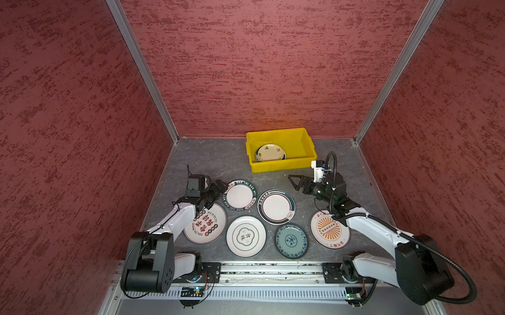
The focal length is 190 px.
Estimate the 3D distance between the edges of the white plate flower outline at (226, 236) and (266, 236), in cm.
17.8
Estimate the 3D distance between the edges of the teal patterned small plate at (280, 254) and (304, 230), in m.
0.150
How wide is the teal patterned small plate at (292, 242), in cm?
14.2
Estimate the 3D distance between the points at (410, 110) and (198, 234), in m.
1.102
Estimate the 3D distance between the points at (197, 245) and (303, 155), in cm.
75.4
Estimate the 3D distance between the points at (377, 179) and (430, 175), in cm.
34.4
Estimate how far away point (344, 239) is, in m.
0.835
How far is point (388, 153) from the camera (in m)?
1.004
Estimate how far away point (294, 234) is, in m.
0.857
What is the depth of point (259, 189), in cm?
100.6
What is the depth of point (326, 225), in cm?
87.9
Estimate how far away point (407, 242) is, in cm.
45.0
